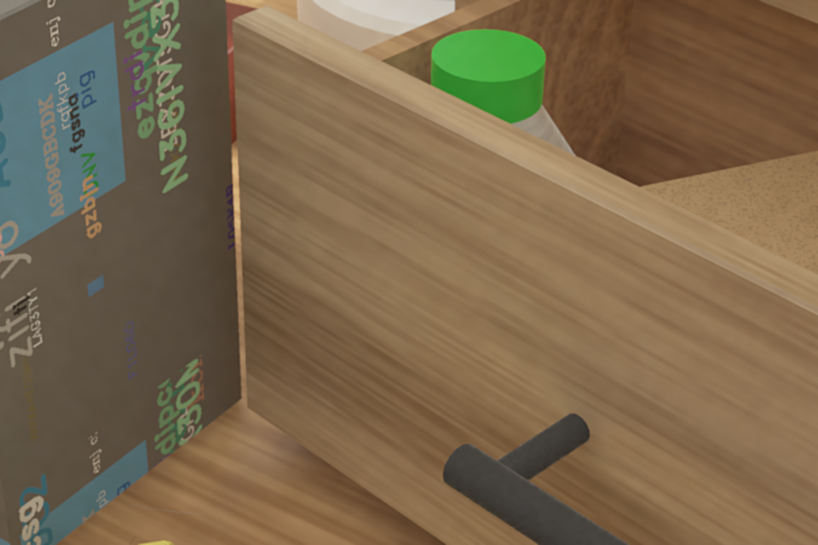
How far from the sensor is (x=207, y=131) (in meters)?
0.512

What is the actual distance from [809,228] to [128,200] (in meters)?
0.180

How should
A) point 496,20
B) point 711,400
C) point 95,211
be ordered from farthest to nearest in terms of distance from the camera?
point 496,20, point 95,211, point 711,400

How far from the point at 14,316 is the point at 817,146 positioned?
0.796 ft

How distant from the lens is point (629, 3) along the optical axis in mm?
584

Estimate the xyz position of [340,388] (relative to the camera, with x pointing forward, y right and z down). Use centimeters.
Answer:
(50.7, -1.9, 3.2)

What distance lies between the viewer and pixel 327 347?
504 millimetres

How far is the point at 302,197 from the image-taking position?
0.485 m

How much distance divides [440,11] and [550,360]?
12.35 inches

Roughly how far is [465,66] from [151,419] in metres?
0.141

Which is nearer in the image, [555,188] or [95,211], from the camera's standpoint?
[555,188]

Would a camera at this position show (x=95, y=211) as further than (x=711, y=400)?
Yes

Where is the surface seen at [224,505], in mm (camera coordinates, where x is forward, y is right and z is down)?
(534, -53, 67)

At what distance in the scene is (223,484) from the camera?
542 millimetres

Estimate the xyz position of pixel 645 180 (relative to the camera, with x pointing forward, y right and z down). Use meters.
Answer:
(0.612, 0.078, -0.031)

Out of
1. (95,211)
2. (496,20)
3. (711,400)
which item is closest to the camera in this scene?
(711,400)

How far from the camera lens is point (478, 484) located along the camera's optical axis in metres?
0.418

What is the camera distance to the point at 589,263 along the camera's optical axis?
0.415 metres

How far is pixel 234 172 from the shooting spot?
68.9 centimetres

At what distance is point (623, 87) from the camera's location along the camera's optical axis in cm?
60.2

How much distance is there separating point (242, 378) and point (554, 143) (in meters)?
0.143

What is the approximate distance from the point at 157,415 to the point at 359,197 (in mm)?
111
